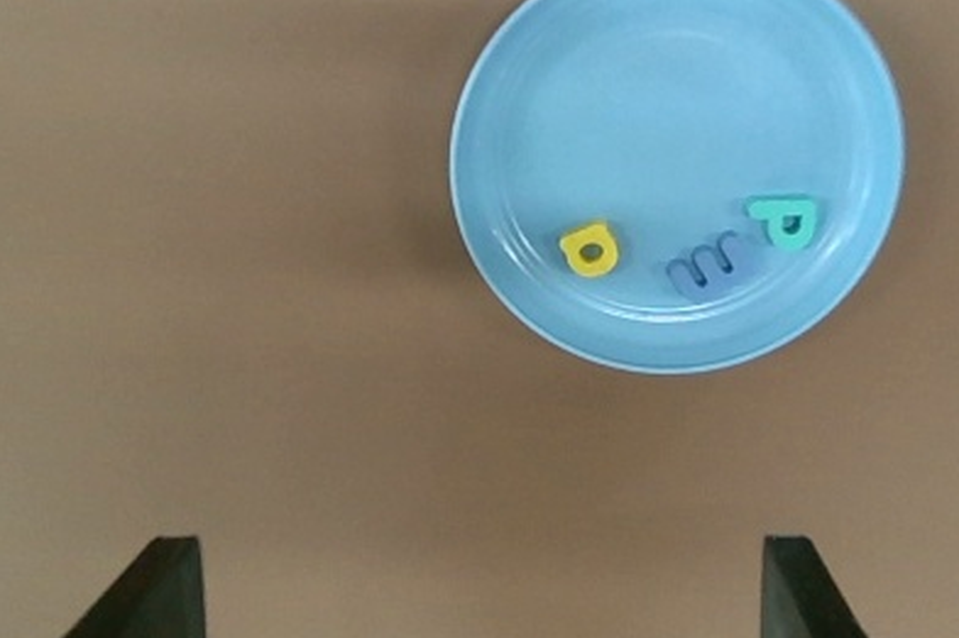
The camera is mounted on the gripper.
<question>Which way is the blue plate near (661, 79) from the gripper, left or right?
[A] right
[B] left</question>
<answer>A</answer>
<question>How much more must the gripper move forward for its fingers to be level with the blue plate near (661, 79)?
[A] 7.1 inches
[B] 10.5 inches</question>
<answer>B</answer>
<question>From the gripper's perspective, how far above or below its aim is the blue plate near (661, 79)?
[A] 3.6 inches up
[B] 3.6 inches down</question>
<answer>A</answer>
